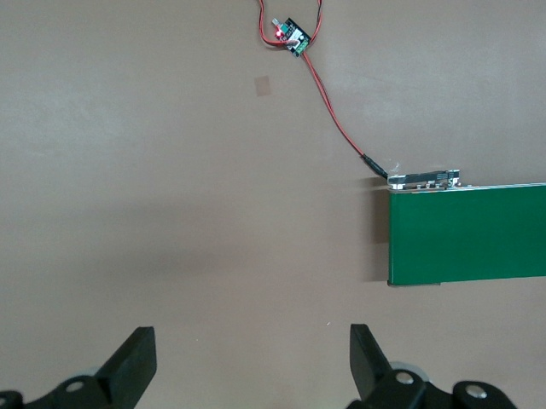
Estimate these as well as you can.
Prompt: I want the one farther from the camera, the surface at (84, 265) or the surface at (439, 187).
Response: The surface at (84, 265)

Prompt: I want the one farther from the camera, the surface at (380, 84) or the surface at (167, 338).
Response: The surface at (167, 338)

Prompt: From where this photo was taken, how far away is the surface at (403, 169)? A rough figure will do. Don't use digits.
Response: Five hundred fifty-nine millimetres

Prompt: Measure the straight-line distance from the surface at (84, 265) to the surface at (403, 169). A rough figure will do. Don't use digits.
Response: Five hundred eighty-six millimetres

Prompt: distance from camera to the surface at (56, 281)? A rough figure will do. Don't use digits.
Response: Five hundred ninety-eight millimetres

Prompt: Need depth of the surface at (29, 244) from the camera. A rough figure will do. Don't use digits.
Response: Five hundred eighty-four millimetres

